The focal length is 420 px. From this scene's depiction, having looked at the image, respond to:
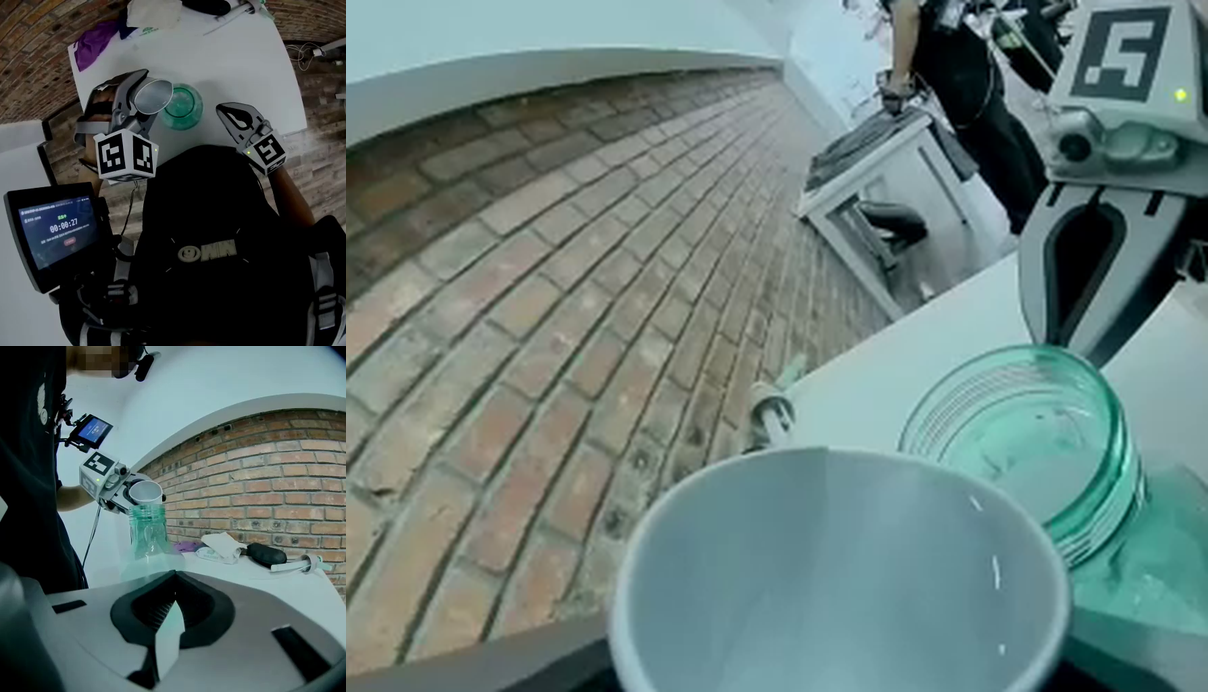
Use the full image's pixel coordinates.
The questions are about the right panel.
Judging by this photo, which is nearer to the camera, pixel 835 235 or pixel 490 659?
pixel 490 659

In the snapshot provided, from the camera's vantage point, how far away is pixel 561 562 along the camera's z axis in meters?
0.383

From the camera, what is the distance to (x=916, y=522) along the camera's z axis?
97 mm

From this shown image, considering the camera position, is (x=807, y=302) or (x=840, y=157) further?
(x=840, y=157)

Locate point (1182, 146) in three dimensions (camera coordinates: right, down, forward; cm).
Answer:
(17.6, -9.6, 13.2)

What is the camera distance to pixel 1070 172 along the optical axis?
0.192 m

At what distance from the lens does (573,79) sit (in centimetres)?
80.2

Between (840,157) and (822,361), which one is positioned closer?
(822,361)

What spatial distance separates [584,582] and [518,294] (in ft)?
1.213

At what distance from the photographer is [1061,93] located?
17.8 cm

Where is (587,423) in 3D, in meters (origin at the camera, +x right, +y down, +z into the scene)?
(-0.239, 0.092, 0.505)

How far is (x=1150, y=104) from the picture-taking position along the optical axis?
134 mm

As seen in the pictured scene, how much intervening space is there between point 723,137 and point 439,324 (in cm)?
131.5

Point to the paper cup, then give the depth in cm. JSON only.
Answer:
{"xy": [838, 634], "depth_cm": 9.1}

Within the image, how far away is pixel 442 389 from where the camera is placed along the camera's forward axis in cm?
38.7

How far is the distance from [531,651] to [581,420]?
479 millimetres

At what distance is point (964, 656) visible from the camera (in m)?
0.076

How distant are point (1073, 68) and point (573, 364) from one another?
0.582 meters
